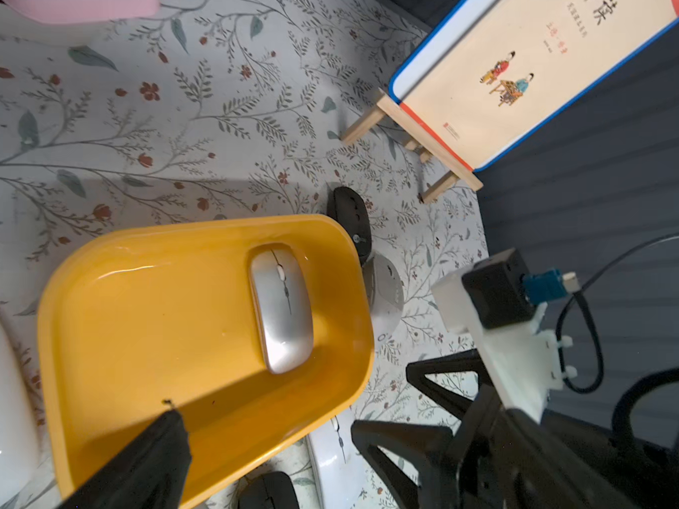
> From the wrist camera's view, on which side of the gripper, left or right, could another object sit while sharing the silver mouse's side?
left
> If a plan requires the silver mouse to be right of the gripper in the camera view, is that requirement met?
no
